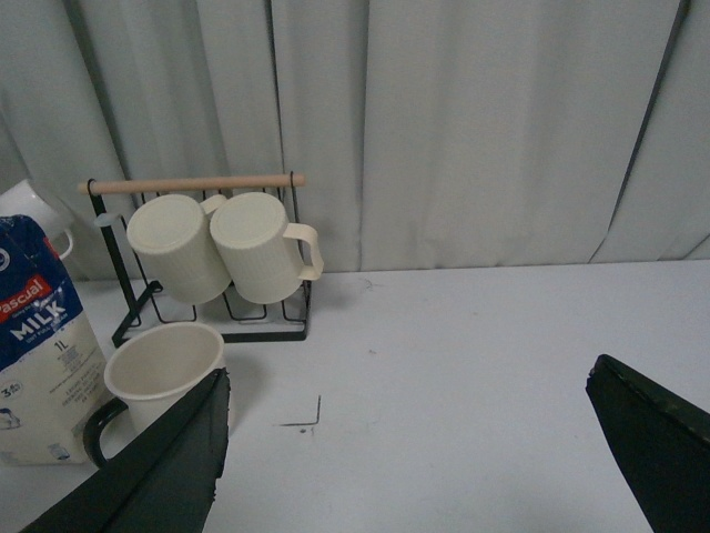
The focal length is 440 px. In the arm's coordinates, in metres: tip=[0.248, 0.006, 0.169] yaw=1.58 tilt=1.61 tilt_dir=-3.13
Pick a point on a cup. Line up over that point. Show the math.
Cup: pixel (161, 361)
Spot straight below the gripper: below the picture
Offset right in the picture: about -0.195 m
Offset up in the picture: about 0.244 m
Picture right, in the arm's axes = (cos(yaw), sin(yaw)) = (cos(1.58), sin(1.58)) = (-0.009, 1.000)
Picture up, in the arm's axes = (-sin(yaw), cos(yaw)) = (-1.000, -0.009)
Move = offset right * picture right + offset up * picture up = -0.195 * (-0.009, 1.000) + 0.244 * (-1.000, -0.009) = (-0.242, -0.197) m
New position = tip + move = (0.248, 0.006) + (-0.242, -0.197) = (0.006, -0.191) m
Distance to move = sqrt((-0.242)^2 + (-0.197)^2) = 0.312 m
Already lined up (within 0.02 m)? 0.312 >= 0.02, so no
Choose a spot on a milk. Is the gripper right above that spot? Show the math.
Milk: pixel (39, 355)
Spot straight below the gripper: below the picture
Offset right in the picture: about -0.238 m
Offset up in the picture: about 0.170 m
Picture right, in the arm's axes = (cos(yaw), sin(yaw)) = (cos(1.58), sin(1.58)) = (-0.009, 1.000)
Picture up, in the arm's axes = (-sin(yaw), cos(yaw)) = (-1.000, -0.009)
Move = offset right * picture right + offset up * picture up = -0.238 * (-0.009, 1.000) + 0.170 * (-1.000, -0.009) = (-0.168, -0.240) m
New position = tip + move = (0.248, 0.006) + (-0.168, -0.240) = (0.080, -0.234) m
Distance to move = sqrt((-0.168)^2 + (-0.240)^2) = 0.293 m
Lined up (within 0.02 m)? 0.293 >= 0.02, so no
